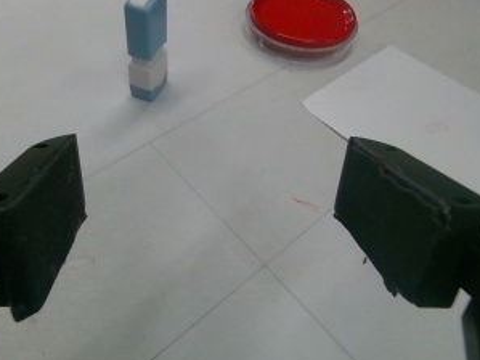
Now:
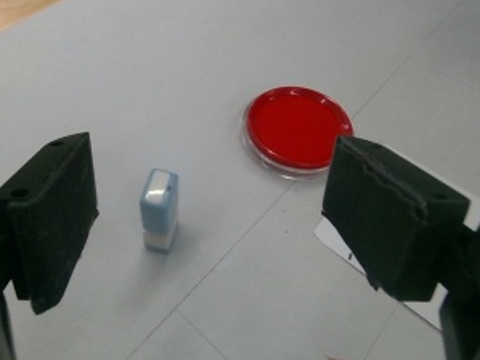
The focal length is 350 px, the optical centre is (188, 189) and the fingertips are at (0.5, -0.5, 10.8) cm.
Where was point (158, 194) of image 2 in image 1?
out of view
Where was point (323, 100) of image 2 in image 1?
out of view
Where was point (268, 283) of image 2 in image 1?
[247, 136]
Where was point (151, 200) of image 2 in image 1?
[135, 2]
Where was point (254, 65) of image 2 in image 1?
out of view
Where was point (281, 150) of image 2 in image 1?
[281, 30]
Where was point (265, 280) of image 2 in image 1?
[245, 133]
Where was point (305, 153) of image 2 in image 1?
[306, 34]
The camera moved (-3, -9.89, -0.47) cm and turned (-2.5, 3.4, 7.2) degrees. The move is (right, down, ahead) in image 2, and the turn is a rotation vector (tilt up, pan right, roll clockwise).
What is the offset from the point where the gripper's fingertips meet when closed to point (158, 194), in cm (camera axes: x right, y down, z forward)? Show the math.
Same point in image 1: out of view, so can't triangulate
Depth by eye ≈ 17.0 cm
Right of the camera = (x − centre x) × depth / focal length = (158 − 188) × 17.0 / 350 = -1.5 cm
Down from the camera = (y − centre y) × depth / focal length = (194 − 189) × 17.0 / 350 = 0.2 cm
Offset = (right, down, depth) − fingertips = (-1.5, 0.2, 17.0) − (0.5, -0.5, 10.8) = (-2.0, 0.7, 6.2) cm
Between the fingers? no
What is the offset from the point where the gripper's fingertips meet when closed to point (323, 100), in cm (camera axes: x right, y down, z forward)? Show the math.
Same point in image 1: out of view, so can't triangulate
Depth by eye ≈ 26.4 cm
Right of the camera = (x − centre x) × depth / focal length = (323 − 188) × 26.4 / 350 = 10.2 cm
Down from the camera = (y − centre y) × depth / focal length = (100 − 189) × 26.4 / 350 = -6.7 cm
Offset = (right, down, depth) − fingertips = (10.2, -6.7, 26.4) − (0.5, -0.5, 10.8) = (9.7, -6.2, 15.6) cm
Between the fingers? no
